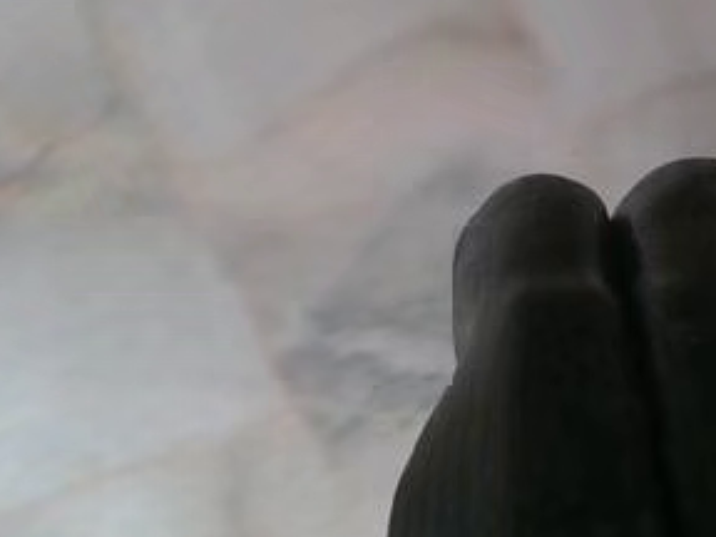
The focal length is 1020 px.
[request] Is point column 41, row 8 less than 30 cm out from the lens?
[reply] No
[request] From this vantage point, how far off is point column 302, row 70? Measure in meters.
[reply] 0.639 m
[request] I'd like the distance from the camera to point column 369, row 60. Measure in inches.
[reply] 24.9 in
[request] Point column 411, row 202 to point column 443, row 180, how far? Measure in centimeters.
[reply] 2.4 cm
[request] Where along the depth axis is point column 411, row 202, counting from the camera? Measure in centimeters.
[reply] 62.9 cm
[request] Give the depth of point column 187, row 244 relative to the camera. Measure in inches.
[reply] 25.5 in
